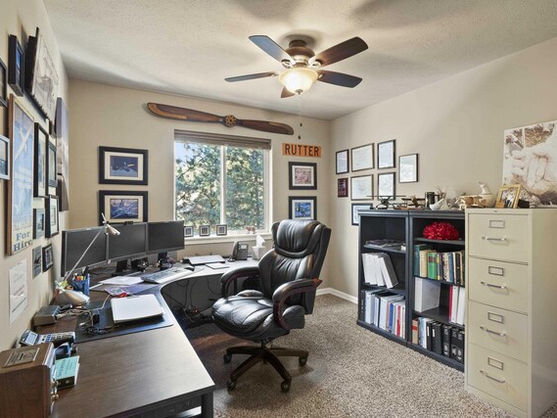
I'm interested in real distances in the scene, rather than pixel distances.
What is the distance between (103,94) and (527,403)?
4.11 metres

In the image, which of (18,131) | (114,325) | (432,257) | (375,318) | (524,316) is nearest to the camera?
(18,131)

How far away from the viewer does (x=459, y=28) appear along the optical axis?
81.1 inches

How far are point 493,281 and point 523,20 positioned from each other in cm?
168

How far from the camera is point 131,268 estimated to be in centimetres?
290

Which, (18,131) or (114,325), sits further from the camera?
(114,325)

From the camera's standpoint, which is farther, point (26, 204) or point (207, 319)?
point (207, 319)

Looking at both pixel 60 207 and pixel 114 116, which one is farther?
pixel 114 116

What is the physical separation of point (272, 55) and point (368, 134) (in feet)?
6.95

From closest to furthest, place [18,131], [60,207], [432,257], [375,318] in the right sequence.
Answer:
[18,131] → [60,207] → [432,257] → [375,318]

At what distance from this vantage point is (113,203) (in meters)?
3.11

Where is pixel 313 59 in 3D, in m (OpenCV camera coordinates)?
(0.24, -1.00, 2.08)

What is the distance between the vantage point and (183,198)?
3557 mm

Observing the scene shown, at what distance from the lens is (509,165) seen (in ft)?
7.88

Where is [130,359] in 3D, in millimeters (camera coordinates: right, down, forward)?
(-540, 551, 1156)

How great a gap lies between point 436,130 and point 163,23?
2511 millimetres

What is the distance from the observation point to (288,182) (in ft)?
13.6

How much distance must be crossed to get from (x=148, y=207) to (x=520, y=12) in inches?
133

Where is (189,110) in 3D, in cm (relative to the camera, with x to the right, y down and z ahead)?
(-97, -108, 345)

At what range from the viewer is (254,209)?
399 cm

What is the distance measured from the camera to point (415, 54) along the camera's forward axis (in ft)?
7.97

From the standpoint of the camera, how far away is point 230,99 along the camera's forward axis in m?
3.55

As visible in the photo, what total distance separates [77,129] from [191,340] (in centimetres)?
225
